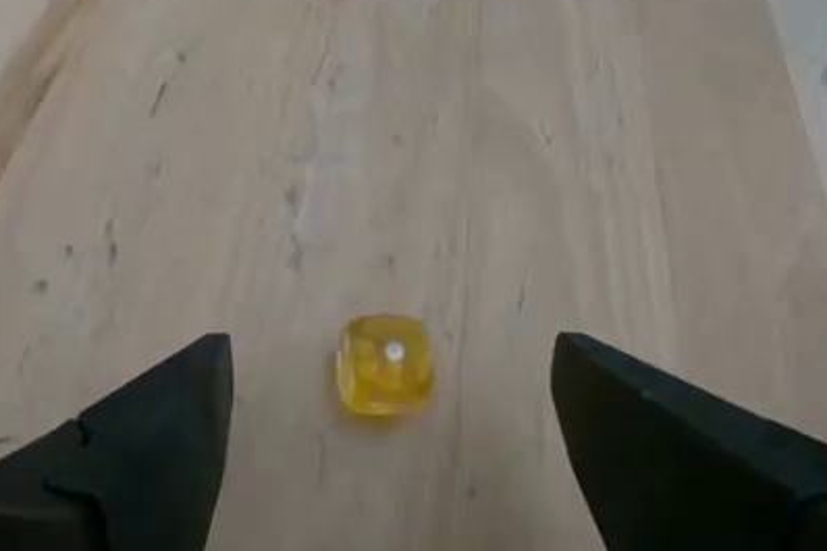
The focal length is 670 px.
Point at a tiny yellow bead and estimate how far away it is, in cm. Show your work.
Pixel: (385, 354)
Opposite edges: (385, 315), (385, 414)
Apparent span = 414 - 315 = 99 px
True span ≈ 1.7 cm
Distance = focal length · true span / apparent span = 670 · 1.7 / 99 = 11.5 cm
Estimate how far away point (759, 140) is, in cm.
17.5
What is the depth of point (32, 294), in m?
0.117
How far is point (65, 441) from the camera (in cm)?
6.8
